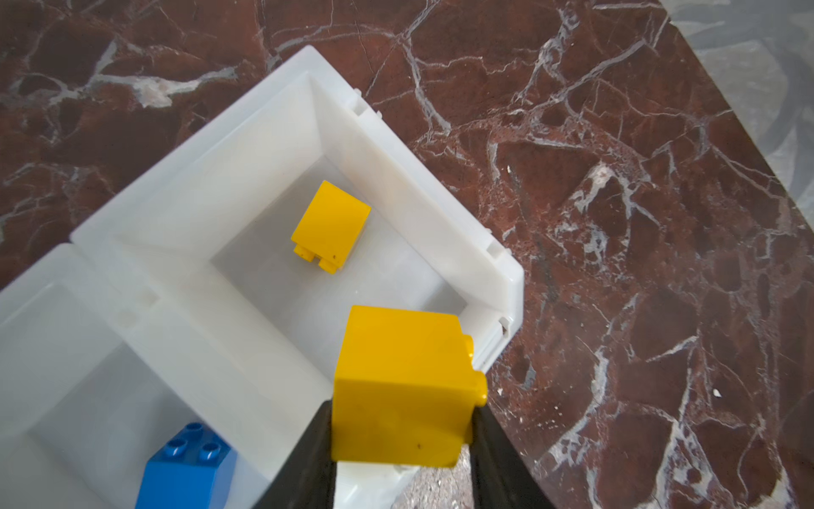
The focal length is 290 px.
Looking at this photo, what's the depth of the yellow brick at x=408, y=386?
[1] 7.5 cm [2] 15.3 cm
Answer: 1
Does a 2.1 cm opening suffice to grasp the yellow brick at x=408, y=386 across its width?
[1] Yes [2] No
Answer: 2
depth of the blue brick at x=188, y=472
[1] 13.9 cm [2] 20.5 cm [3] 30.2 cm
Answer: 1
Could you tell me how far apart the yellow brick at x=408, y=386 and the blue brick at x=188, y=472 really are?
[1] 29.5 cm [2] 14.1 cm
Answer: 2
